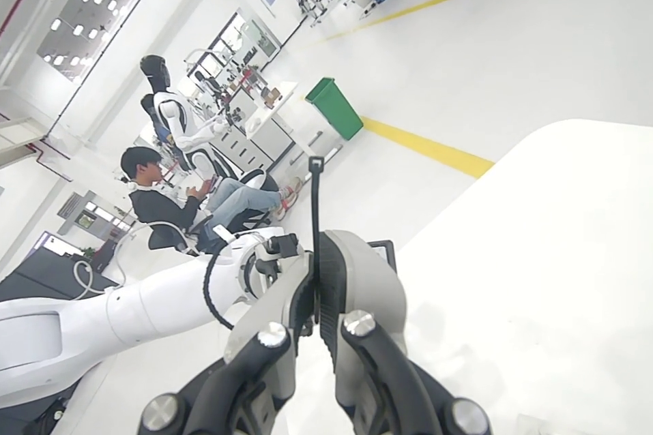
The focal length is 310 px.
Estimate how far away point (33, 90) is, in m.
5.32
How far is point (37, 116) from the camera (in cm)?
555.0
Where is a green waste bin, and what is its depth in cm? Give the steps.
Location: (326, 97)
Edge pixels: (316, 85), (359, 130)
Apparent size = √((359 - 316)² + (130 - 85)²) = 62 px
True size ≈ 49.0 cm
Distance = focal length × true size / apparent size = 310 × 49.0 / 62 = 245.0 cm
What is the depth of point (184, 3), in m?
5.22
